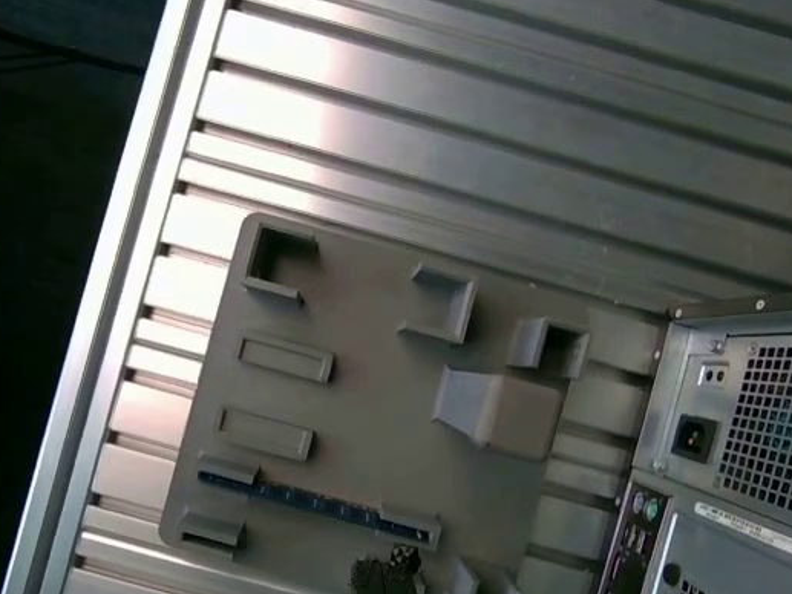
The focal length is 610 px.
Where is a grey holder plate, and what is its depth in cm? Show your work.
Location: (330, 453)
Edge pixels: (330, 591), (424, 251)
Size in pixels = sqrt((424 - 330)^2 + (591 - 251)^2) = 353 px
Physical size: about 21.2 cm
Depth = focal length * physical size / size in pixels = 610 * 21.2 / 353 = 36.6 cm
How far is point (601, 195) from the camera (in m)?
0.375
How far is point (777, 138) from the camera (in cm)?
37.7
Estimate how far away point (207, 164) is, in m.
0.374
